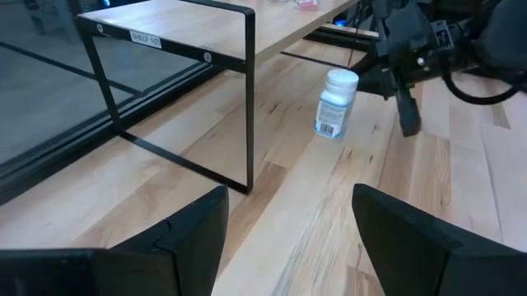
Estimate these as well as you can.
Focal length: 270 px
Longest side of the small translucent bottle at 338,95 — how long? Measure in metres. 0.089
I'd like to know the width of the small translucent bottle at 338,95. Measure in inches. 1.6
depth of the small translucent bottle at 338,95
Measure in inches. 12.9
